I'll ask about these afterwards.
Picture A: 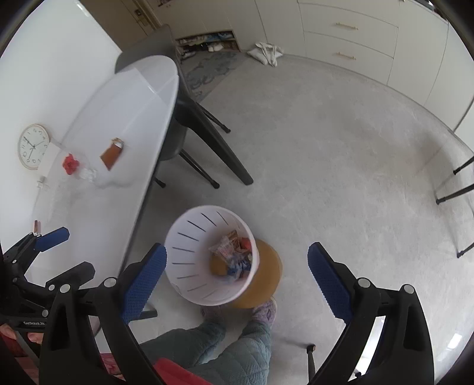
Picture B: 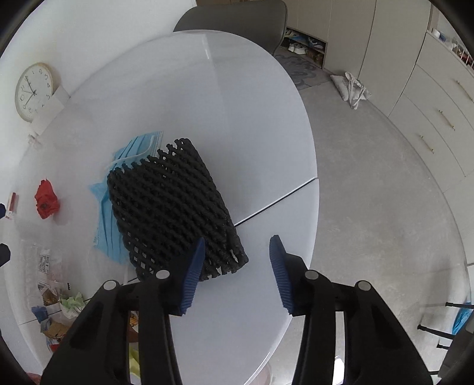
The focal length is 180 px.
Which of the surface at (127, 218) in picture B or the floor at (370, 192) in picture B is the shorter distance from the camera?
The surface at (127, 218) in picture B
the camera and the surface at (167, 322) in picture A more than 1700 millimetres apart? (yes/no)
No
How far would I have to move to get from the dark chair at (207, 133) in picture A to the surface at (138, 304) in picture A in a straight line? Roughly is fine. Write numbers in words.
Five hundred ninety-one millimetres
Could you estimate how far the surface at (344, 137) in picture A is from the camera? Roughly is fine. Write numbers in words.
Nine hundred forty-two millimetres
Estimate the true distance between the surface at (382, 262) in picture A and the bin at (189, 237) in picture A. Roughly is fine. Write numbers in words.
Nine hundred seventeen millimetres
